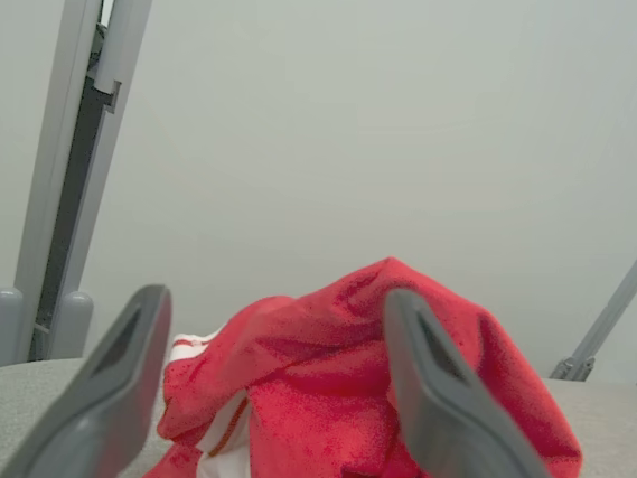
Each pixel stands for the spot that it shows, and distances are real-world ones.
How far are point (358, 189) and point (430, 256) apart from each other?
8.13 inches

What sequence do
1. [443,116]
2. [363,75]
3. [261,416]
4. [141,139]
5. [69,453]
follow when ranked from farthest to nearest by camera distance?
[443,116] → [363,75] → [141,139] → [261,416] → [69,453]

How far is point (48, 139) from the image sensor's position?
22.19 inches

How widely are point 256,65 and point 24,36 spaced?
0.24 metres

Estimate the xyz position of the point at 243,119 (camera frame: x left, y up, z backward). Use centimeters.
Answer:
(9.0, 14.2, -65.5)

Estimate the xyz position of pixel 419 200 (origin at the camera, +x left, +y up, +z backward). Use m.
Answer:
(-0.150, 0.057, -0.841)

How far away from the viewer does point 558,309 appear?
116.5 cm

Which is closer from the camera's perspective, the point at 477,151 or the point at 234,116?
the point at 234,116

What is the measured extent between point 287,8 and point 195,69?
0.12 metres

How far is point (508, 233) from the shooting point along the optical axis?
974 mm

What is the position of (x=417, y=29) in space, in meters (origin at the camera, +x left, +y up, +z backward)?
(-0.121, 0.260, -0.707)

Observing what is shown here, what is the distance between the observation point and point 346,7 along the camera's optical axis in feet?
2.13

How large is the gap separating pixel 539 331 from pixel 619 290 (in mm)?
221

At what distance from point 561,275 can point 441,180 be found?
0.43 m

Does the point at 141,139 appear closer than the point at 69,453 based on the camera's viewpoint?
No

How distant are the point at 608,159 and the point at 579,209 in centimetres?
9.8

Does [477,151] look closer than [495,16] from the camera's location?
No

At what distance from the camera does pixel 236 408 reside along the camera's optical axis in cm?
22.7

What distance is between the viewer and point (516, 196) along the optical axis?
0.94m

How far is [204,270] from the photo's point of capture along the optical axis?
72.5 centimetres

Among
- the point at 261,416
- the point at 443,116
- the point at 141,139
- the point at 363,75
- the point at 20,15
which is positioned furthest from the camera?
the point at 443,116

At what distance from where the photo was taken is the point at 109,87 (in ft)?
1.87

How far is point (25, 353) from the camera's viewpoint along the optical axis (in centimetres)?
65.7
